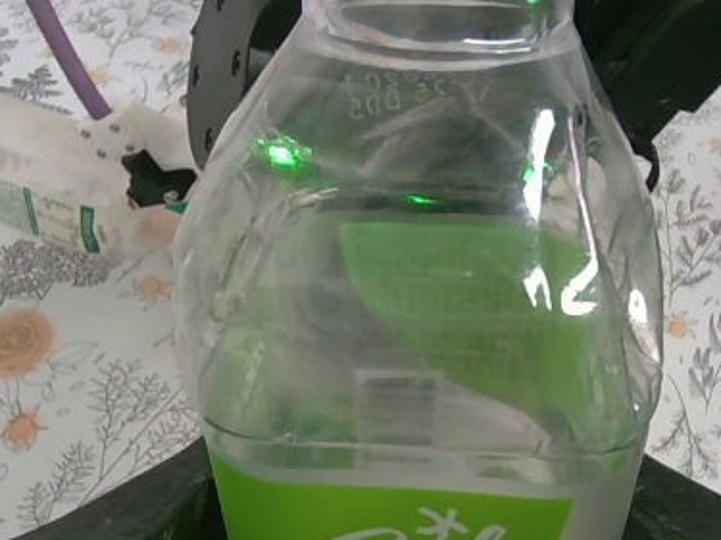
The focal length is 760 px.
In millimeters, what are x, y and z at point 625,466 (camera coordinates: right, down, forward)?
(31, 23, 85)

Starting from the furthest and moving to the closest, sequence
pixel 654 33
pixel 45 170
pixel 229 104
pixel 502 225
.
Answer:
1. pixel 45 170
2. pixel 229 104
3. pixel 654 33
4. pixel 502 225

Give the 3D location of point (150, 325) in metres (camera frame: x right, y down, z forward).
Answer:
(-0.117, 0.032, 0.431)

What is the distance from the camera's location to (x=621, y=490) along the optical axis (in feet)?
0.282

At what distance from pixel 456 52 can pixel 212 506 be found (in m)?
0.065

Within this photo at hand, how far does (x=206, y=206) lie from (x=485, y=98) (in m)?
0.034

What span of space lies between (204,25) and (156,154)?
0.072 meters

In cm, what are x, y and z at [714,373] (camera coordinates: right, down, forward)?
(21.0, 6.2, 43.0)

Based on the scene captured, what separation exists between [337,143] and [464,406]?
31mm

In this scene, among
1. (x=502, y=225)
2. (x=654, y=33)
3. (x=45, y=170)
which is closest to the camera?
(x=502, y=225)

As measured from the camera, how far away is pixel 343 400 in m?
0.080

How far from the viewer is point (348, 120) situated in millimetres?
83

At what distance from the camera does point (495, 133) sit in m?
0.080

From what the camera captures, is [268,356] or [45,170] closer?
[268,356]

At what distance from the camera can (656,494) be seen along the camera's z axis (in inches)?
3.71

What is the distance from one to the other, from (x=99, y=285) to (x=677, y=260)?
359mm

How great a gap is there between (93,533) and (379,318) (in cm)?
3.9

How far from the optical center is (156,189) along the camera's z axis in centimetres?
29.5

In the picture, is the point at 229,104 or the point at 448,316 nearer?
the point at 448,316

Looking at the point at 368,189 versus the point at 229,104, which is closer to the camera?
the point at 368,189

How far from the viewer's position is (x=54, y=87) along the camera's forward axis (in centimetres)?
53.7

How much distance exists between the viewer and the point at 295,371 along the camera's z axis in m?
0.081

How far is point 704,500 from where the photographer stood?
0.299 feet
